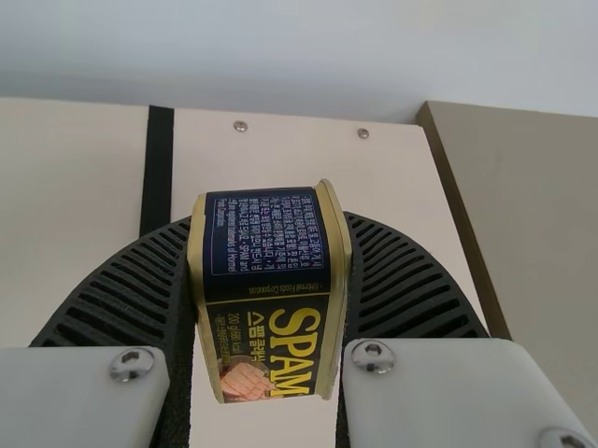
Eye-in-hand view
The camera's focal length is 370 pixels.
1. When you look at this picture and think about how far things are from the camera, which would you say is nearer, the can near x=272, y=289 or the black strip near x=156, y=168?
the can
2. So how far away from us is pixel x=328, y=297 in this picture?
103 mm
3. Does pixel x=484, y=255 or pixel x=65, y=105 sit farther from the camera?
pixel x=484, y=255
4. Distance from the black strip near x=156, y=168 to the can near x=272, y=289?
262 mm
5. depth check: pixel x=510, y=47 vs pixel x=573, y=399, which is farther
pixel x=510, y=47
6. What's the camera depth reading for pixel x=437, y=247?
364 mm
